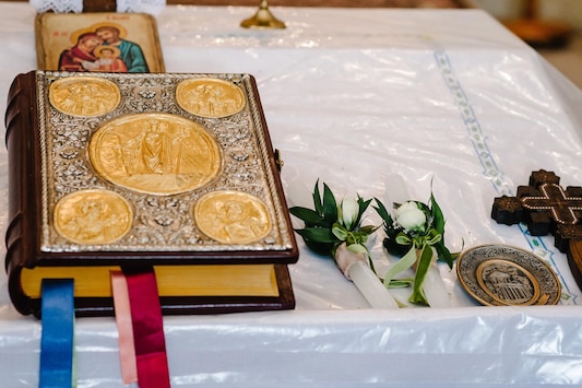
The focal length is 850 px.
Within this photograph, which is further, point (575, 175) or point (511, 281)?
point (575, 175)

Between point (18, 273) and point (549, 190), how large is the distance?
830 millimetres

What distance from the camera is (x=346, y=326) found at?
1.05 m

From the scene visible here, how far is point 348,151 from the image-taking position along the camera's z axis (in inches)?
58.2

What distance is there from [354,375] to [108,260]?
14.2 inches

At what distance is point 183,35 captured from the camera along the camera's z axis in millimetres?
1753

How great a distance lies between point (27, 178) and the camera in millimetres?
1031

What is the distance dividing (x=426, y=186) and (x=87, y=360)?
2.13 feet

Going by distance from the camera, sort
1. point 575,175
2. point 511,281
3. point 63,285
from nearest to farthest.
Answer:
point 63,285 < point 511,281 < point 575,175

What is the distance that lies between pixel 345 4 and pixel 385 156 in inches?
70.8

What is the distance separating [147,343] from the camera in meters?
0.99

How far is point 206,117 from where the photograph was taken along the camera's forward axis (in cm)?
122

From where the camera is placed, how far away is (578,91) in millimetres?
1886

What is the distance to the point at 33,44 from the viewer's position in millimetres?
1625

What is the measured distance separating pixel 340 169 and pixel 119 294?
55 cm

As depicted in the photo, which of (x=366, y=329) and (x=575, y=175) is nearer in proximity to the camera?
(x=366, y=329)

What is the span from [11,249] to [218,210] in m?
0.24

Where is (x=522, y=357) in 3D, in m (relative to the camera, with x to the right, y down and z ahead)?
(0.30, 0.21, 1.10)

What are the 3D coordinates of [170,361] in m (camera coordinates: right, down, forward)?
(-0.15, 0.21, 1.04)

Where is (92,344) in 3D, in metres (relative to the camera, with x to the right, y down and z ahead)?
(-0.24, 0.18, 1.01)

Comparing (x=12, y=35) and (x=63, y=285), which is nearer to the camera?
(x=63, y=285)

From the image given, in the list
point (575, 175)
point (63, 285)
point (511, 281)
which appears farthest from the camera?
point (575, 175)

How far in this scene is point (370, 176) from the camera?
142cm
